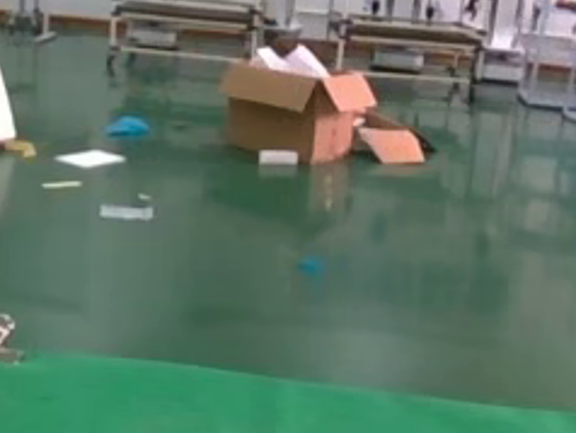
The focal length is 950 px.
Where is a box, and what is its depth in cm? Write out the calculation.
Location: (279, 110)
Edge pixels: (228, 108), (354, 120)
Size in the image = sqrt((354 - 228)^2 + (120 - 108)^2) = 127 px
Physical size ≈ 58.4 cm
Distance from the camera = focal length * physical size / size in the image = 950 * 58.4 / 127 = 436.9 cm
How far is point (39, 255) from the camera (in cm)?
303.9
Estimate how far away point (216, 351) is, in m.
2.52
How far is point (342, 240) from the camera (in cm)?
338.2
